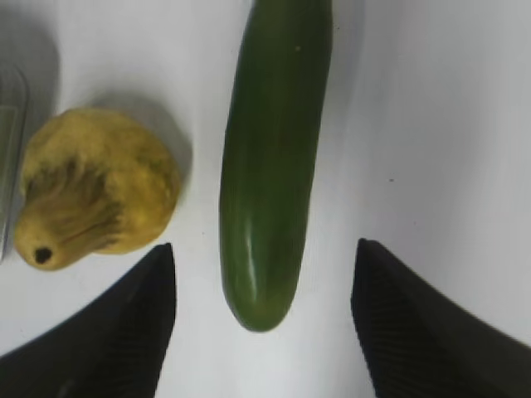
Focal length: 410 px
<question>Which half of the photo should I crop off to remove the lumpy yellow pear, right or left?</question>
<answer>Left.</answer>
<question>If the cucumber were nudged slightly to the right from the camera's view, would the cucumber and the lumpy yellow pear end up further apart or closer together?</question>
<answer>Further apart.</answer>
